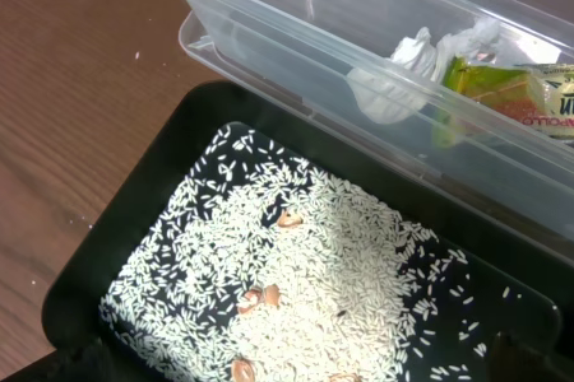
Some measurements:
Query: can u tell if the rice at (318, 285) is left or right of gripper
Result: right
Query: I need the approach-axis distance from the fingertips to the rice at (318, 285). (in cm) No need to be exact. Number only.
Result: 14
